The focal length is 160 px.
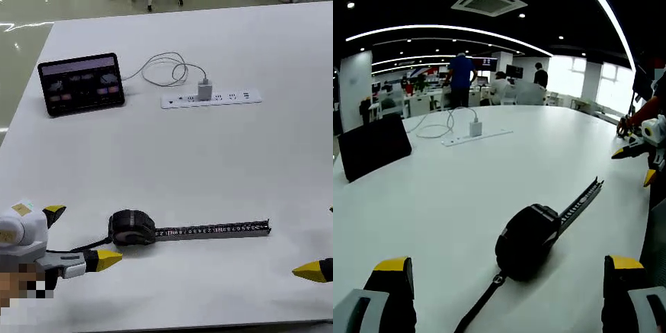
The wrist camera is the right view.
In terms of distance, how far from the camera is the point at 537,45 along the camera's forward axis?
4.454 metres

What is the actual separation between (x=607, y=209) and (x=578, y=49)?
6257mm

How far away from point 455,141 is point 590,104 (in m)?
5.100

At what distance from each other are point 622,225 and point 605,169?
0.822 feet

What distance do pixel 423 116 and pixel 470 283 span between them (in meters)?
0.933

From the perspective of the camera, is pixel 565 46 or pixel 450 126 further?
pixel 565 46

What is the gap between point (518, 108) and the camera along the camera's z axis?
1218 mm

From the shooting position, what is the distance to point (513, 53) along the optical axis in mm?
5351

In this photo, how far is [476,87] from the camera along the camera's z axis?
333.3 centimetres

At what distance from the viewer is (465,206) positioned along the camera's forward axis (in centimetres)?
28.2

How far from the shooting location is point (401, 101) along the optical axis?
2.380 m

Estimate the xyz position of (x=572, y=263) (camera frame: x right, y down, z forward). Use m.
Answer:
(0.103, 0.139, 0.186)

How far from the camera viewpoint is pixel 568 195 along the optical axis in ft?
1.060

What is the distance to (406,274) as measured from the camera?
0.213ft

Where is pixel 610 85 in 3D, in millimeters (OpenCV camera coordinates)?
(3465, -2782, 3881)

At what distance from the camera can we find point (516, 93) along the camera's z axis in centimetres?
170.4

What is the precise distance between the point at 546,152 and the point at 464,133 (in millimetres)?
322

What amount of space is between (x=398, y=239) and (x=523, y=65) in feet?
23.787

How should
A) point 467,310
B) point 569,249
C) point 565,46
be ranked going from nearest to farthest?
point 467,310, point 569,249, point 565,46

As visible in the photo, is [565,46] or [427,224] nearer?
[427,224]

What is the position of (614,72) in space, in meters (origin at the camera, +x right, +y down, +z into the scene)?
(3.581, -3.224, 3.612)

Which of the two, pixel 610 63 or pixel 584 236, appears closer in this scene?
pixel 584 236

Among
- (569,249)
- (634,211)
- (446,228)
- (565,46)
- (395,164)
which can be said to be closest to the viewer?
(569,249)
